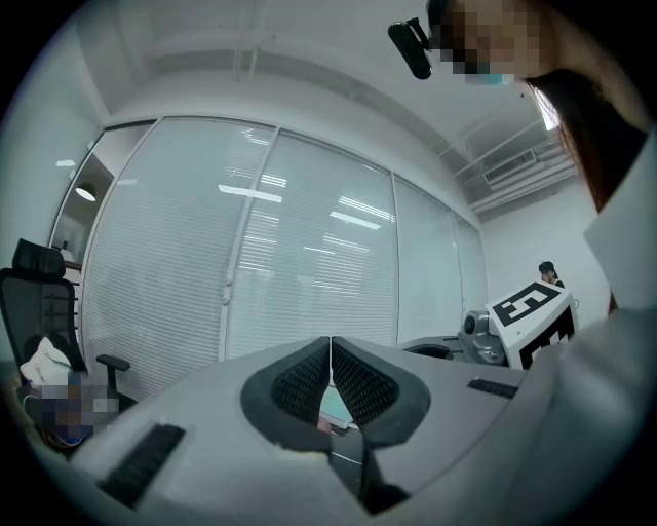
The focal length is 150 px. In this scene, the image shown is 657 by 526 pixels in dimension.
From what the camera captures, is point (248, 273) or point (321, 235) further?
point (321, 235)

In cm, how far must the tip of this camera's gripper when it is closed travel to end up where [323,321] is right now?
77.8

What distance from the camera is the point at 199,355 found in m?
0.569

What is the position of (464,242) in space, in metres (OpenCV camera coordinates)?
(1.760, -0.243, 1.631)

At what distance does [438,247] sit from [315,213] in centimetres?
126.9

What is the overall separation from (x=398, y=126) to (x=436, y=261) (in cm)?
192.3

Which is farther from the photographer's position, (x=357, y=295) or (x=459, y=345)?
(x=357, y=295)

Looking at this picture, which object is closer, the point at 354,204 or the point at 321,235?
the point at 321,235

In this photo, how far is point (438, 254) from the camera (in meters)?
1.343

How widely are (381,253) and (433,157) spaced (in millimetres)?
2082

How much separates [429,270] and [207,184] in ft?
5.847

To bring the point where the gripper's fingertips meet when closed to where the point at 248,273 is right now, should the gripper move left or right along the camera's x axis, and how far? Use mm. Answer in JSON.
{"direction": "left", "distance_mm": 419}

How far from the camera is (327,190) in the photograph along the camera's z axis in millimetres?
1016

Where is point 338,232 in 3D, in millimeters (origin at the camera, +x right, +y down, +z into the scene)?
(59, -185, 978)

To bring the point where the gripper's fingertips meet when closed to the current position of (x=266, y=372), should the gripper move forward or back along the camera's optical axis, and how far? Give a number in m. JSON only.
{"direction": "back", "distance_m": 0.049}

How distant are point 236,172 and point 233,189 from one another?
5.40 inches

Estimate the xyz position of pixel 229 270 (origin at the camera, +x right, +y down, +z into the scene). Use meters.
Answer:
(-0.497, 0.045, 0.695)

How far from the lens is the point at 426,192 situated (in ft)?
4.779

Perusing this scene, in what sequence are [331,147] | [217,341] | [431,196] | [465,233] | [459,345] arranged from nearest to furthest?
[459,345] < [217,341] < [331,147] < [431,196] < [465,233]

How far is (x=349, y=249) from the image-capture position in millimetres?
984

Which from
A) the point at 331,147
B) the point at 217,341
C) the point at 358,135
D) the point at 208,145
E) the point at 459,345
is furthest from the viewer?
the point at 358,135

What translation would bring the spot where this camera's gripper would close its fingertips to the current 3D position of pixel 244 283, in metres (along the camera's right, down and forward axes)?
(-0.434, 0.055, 0.615)

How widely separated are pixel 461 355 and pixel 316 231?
2.902 feet

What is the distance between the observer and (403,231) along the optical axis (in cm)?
120.4

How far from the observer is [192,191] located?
0.686 meters

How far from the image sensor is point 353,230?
102.5 cm

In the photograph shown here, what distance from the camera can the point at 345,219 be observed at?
3.338 feet
